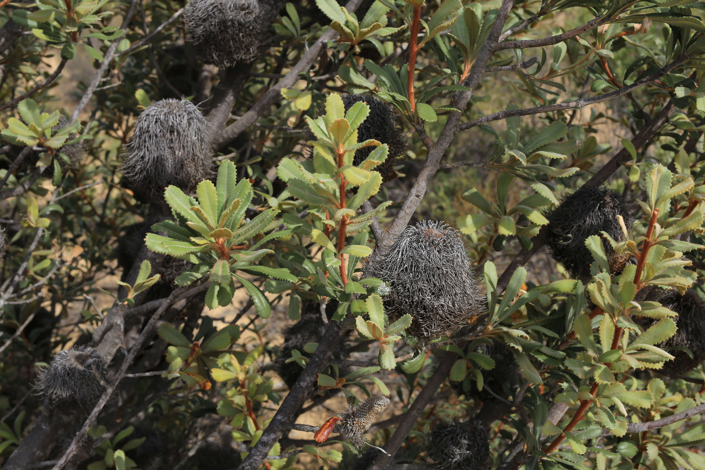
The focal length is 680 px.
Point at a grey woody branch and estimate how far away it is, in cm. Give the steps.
Pixel: (571, 103)
Endpoints: (459, 129), (681, 63)
Span in the image = √((681 − 459)² + (129 − 63)²) = 232 px
Real span ≈ 18.4 cm
Distance from the camera = focal length × real span / span in the image = 680 × 18.4 / 232 = 53.9 cm
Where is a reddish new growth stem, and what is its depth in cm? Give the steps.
Pixel: (615, 337)
Endpoints: (550, 452), (658, 211)
Span in the image = √((658 − 550)² + (452 − 211)²) = 264 px
Real span ≈ 23.3 cm
Distance from the camera = focal length × real span / span in the image = 680 × 23.3 / 264 = 60.0 cm
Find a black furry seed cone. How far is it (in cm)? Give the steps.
Pixel: (375, 131)
Endpoints: (341, 97), (402, 159)
Span in the image = √((402 − 341)² + (159 − 97)²) = 87 px
Real span ≈ 7.4 cm
Distance from the camera = focal length × real span / span in the image = 680 × 7.4 / 87 = 57.8 cm
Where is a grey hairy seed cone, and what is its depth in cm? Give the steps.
Pixel: (428, 278)
Endpoints: (402, 233), (457, 327)
Span in the image = √((457 − 402)² + (327 − 233)²) = 109 px
Real span ≈ 8.3 cm
Distance from the camera = focal length × real span / span in the image = 680 × 8.3 / 109 = 51.8 cm
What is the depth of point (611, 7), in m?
0.54
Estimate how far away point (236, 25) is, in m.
0.72
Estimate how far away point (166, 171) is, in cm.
67.5
